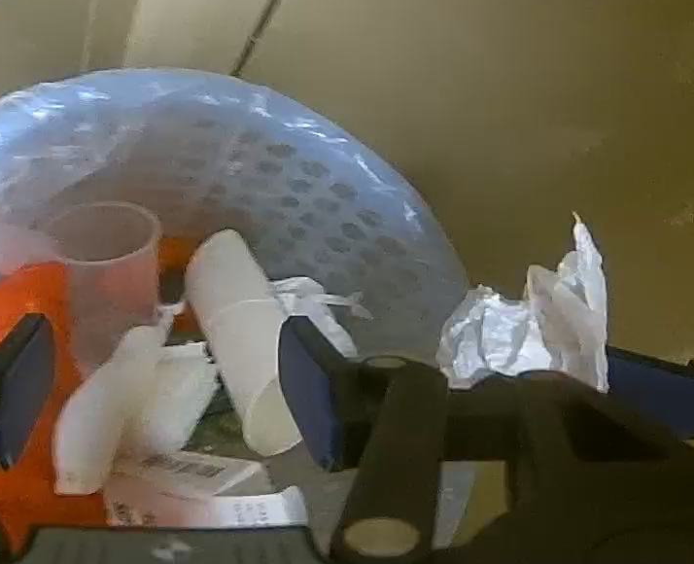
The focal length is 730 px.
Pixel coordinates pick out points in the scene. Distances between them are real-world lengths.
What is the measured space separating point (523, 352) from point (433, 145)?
6.96 inches

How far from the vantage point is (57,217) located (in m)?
0.28

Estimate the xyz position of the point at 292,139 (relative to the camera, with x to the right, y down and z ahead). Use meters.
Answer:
(-0.022, -0.058, 0.293)

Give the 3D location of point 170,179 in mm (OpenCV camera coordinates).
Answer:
(-76, -44, 305)

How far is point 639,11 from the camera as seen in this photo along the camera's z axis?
0.722 feet

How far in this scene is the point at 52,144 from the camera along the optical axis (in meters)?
0.26

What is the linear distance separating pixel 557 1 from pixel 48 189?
206 millimetres

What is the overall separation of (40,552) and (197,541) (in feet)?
0.05

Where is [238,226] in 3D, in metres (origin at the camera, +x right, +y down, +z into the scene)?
(-0.052, -0.027, 0.345)

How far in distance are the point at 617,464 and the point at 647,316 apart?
0.922 feet

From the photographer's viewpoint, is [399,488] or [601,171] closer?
[399,488]

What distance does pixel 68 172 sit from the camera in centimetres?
26.9

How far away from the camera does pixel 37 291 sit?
273mm

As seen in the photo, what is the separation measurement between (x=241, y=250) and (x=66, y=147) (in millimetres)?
105

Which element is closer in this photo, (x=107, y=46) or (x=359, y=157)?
(x=359, y=157)

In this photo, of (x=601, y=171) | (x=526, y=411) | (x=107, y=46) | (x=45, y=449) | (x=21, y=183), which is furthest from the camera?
(x=107, y=46)

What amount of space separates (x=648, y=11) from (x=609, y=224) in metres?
0.11

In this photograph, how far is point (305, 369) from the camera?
4.80 inches

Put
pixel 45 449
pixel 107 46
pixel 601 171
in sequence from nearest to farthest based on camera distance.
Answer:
pixel 45 449 < pixel 601 171 < pixel 107 46

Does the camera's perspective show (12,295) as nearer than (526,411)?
No

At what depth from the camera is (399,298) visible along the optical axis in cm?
31.8

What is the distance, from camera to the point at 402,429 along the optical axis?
0.09 m

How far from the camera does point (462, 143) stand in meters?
0.32
